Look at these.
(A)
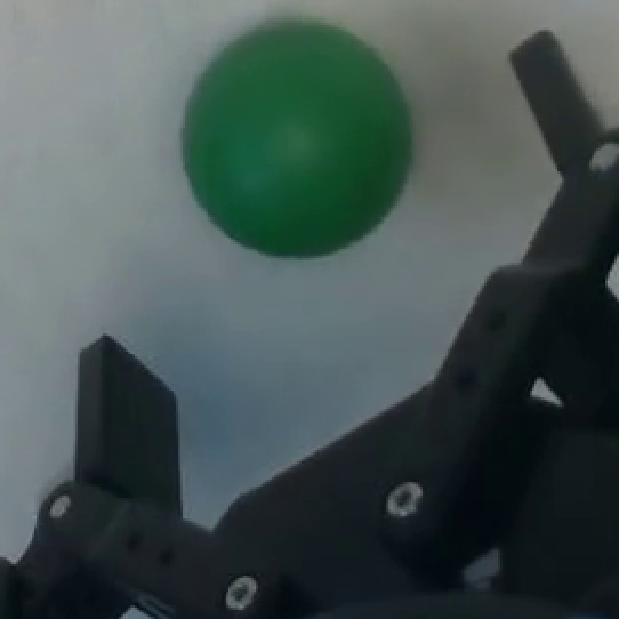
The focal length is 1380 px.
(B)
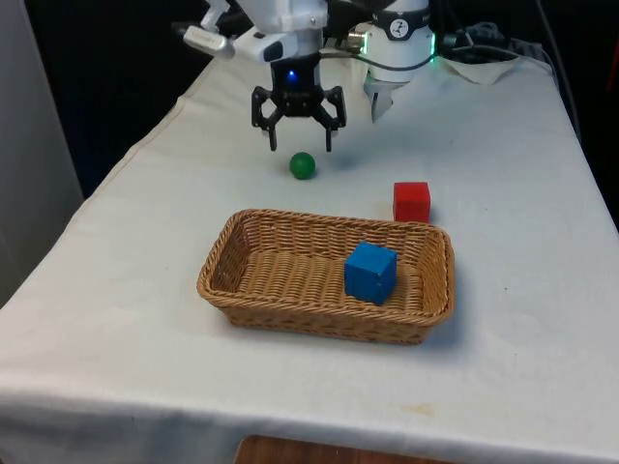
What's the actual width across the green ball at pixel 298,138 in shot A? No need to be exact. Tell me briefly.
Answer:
Width-wise, the green ball at pixel 298,138 in shot A comes in at 43 mm.
